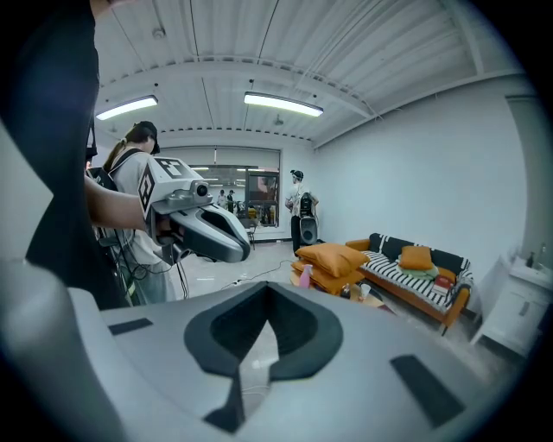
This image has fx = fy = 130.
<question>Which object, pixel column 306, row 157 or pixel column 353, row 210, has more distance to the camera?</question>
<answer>pixel column 306, row 157</answer>
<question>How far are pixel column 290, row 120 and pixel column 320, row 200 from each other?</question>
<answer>7.4 ft</answer>
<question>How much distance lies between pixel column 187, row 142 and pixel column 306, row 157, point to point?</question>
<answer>10.9 ft</answer>
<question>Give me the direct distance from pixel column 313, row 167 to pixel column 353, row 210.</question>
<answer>6.1 ft</answer>
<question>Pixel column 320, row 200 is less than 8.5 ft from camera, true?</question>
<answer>no</answer>
